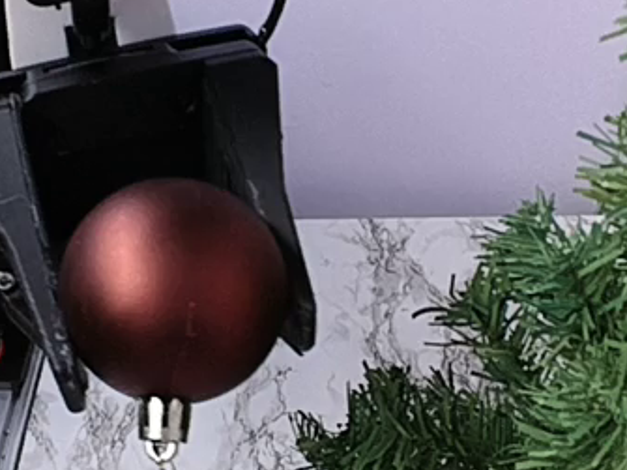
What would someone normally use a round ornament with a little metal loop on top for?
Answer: It's normally hung on a Christmas tree or a garland as a decoration.
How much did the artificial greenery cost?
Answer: I can't tell what the greenery cost from a photo.
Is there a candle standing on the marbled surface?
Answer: No, there's no candle to be seen on the marbled surface.
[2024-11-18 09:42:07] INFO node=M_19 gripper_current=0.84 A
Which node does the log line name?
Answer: M_19
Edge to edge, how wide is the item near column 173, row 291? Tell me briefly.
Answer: roughly 0.046 m
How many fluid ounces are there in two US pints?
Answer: 32 fluid ounces
